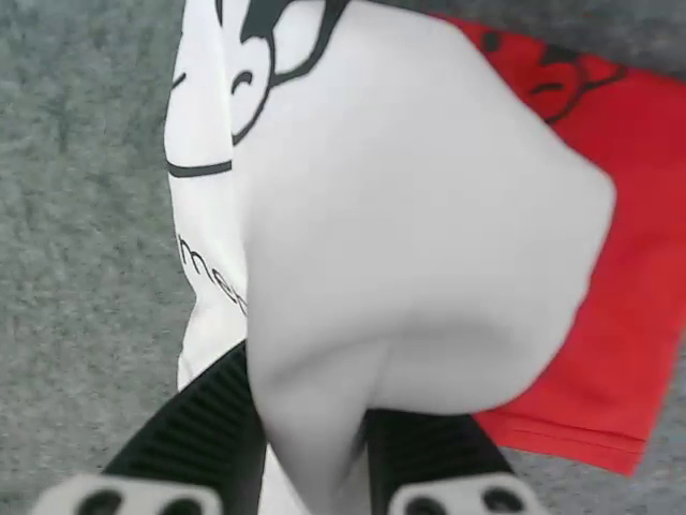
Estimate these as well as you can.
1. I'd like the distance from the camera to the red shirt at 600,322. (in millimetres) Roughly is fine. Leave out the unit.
206
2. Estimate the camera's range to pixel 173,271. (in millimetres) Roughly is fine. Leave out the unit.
228
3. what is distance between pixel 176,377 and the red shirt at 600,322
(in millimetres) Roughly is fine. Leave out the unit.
200
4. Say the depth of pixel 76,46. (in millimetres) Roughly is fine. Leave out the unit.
200
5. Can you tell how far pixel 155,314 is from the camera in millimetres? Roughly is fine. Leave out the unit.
235
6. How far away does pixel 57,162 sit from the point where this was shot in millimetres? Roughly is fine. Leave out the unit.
214
